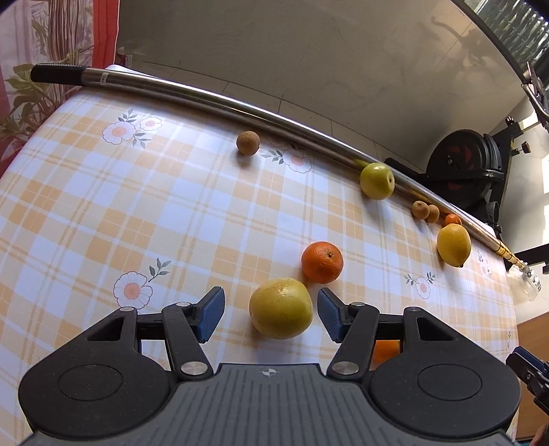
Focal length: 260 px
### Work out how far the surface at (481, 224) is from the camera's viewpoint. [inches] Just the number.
18.4

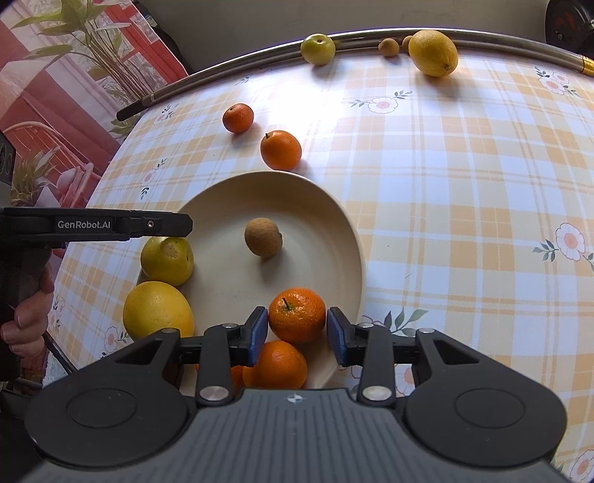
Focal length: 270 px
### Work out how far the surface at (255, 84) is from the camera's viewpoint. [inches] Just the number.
14.2

